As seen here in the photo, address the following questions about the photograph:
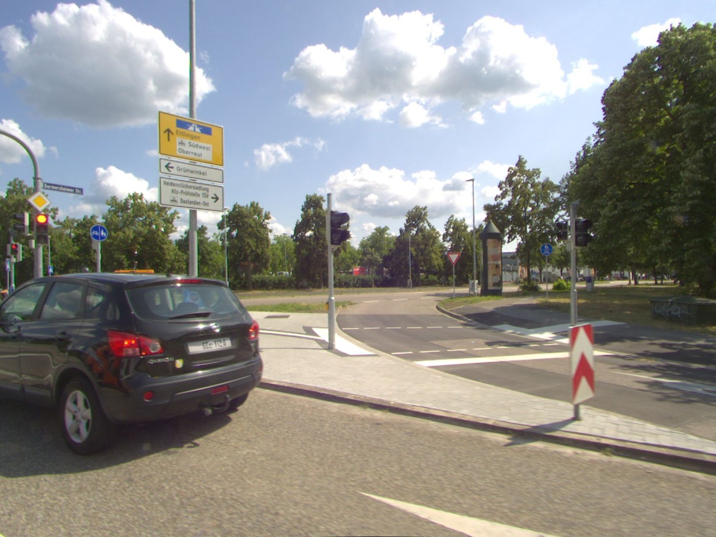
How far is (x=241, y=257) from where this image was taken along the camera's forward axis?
48.6m

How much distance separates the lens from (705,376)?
24.3 feet

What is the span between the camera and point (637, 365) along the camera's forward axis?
8.51m

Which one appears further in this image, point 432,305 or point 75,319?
point 432,305

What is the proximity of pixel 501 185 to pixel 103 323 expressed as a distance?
3830cm

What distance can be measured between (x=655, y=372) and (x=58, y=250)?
61.6 meters

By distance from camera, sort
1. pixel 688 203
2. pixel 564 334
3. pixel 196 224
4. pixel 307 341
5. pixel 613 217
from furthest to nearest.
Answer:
pixel 196 224 > pixel 613 217 > pixel 688 203 > pixel 564 334 > pixel 307 341

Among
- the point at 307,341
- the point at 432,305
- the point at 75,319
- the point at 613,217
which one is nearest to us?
the point at 75,319

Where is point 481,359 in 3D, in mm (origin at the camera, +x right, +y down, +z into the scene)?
(2563, 1797, 8960)

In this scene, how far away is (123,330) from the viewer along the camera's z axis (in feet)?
12.4

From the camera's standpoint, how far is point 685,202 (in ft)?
49.3

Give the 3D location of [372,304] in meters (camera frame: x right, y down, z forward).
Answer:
(0.87, 2.06, 25.73)

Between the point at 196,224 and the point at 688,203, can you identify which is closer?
the point at 688,203

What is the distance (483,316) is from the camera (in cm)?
1689

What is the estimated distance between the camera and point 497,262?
1196 inches

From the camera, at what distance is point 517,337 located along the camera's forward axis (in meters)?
12.3

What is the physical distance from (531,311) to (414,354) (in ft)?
34.2

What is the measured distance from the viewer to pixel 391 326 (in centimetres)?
1455

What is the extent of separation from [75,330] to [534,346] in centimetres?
974

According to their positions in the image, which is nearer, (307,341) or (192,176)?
(307,341)

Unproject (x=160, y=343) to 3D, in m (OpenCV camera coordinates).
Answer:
(-1.69, 0.62, 3.82)

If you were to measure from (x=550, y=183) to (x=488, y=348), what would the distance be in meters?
30.2

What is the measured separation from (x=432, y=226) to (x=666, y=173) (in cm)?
4957
